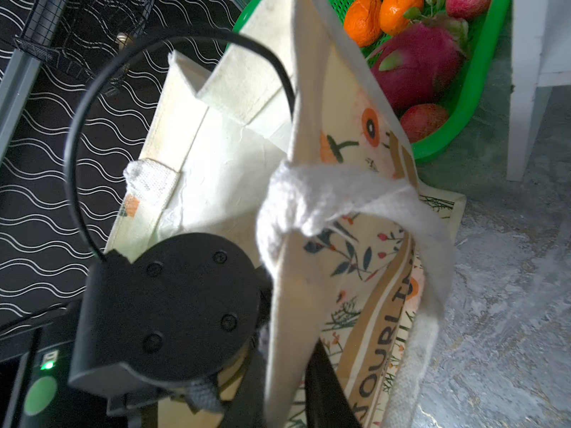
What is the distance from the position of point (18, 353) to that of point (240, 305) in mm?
153

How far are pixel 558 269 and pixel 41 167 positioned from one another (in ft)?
2.43

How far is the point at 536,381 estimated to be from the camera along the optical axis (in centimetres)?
21.3

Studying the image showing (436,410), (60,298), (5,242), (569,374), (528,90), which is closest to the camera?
(528,90)

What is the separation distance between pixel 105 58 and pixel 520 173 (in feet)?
2.20

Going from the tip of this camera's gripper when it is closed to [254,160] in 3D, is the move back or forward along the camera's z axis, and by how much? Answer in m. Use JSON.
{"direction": "forward", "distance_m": 0.097}

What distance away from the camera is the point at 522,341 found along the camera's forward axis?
0.22m

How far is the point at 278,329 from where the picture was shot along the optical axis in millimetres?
63

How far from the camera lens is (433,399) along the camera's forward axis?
0.837 ft

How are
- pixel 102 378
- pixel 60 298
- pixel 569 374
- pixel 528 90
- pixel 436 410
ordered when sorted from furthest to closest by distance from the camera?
pixel 60 298 → pixel 436 410 → pixel 569 374 → pixel 528 90 → pixel 102 378

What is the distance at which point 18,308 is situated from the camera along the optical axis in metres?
0.46

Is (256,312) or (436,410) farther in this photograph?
(436,410)

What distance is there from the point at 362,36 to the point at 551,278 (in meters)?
0.39

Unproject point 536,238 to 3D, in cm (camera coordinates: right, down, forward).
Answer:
(24.7, 2.3, 23.2)

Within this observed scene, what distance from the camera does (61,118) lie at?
44.1 centimetres

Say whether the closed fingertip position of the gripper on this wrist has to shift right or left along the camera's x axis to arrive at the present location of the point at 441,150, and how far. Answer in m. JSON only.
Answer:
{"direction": "right", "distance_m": 0.149}

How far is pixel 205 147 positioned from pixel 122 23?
475 mm

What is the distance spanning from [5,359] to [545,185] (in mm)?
453

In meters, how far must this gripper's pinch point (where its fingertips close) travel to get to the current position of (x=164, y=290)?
0.06

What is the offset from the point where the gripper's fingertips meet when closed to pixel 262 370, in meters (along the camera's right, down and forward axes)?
(-0.007, -0.005, -0.025)

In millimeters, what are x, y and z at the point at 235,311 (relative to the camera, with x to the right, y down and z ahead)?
(-22, 40, 105)

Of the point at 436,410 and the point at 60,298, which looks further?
the point at 60,298

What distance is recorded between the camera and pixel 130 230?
21.7cm

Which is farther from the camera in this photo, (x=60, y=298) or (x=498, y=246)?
(x=60, y=298)

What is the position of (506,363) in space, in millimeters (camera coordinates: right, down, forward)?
(209, 132, 227)

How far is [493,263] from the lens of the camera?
249 millimetres

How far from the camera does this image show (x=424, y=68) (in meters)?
0.27
